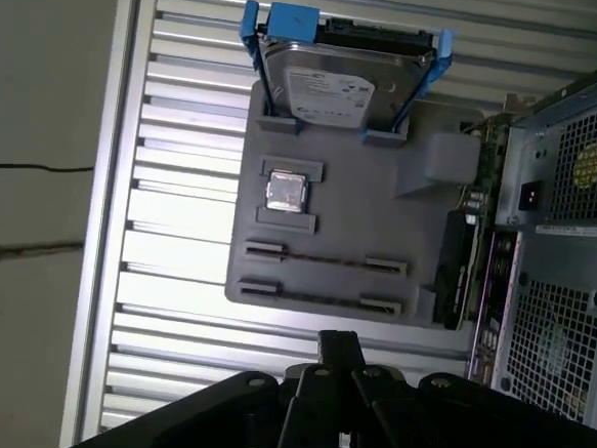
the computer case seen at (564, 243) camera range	0.261 metres
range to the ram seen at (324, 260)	0.366 metres
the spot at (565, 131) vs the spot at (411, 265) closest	the spot at (565, 131)
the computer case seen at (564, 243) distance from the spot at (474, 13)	0.239 metres
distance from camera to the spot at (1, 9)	1.127 metres
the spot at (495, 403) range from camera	0.095 metres
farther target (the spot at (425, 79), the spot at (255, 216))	the spot at (255, 216)
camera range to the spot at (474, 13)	0.376 metres
